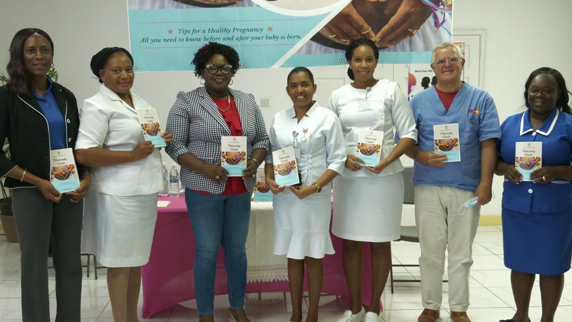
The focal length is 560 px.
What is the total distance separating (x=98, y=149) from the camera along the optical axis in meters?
2.82

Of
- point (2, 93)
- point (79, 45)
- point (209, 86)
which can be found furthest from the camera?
point (79, 45)

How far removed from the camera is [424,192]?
335 cm

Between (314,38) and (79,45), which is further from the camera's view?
(79,45)

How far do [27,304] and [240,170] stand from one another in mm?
1268

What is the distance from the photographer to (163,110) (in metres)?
6.45

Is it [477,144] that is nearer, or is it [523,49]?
[477,144]

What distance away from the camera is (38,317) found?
281 cm

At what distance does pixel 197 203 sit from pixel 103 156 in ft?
1.92

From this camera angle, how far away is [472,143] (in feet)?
10.7

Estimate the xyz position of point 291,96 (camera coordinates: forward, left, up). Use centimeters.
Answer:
(317, -3, 36)

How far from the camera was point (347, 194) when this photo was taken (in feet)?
10.9

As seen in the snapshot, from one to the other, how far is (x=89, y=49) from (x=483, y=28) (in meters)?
4.50

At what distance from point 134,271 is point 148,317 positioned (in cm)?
56

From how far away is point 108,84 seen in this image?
295 centimetres

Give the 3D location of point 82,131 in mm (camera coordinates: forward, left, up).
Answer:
(2833, 1025, 149)

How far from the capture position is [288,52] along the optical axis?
11.9ft

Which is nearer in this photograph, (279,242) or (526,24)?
(279,242)

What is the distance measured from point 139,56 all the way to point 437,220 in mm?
2075

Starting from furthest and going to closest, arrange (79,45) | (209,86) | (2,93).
(79,45), (209,86), (2,93)

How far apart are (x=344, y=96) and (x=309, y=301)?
4.16 ft

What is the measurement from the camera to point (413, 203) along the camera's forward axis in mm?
4622

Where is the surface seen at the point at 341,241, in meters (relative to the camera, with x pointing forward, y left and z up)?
(3.70, -0.37, -0.53)
